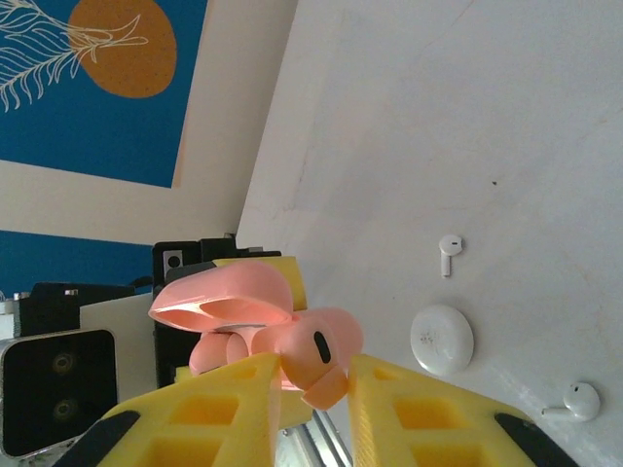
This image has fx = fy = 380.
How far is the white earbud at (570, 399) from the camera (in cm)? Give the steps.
Physical size ≈ 1.9 cm
Edges: (570, 384), (570, 420)
Size in the image = 420 - 384 = 36 px
Distance from the camera = focal length · physical size / size in the image = 380 · 1.9 / 36 = 20.1 cm
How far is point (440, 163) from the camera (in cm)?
30.6
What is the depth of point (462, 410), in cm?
6.4
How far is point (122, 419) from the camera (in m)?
0.061
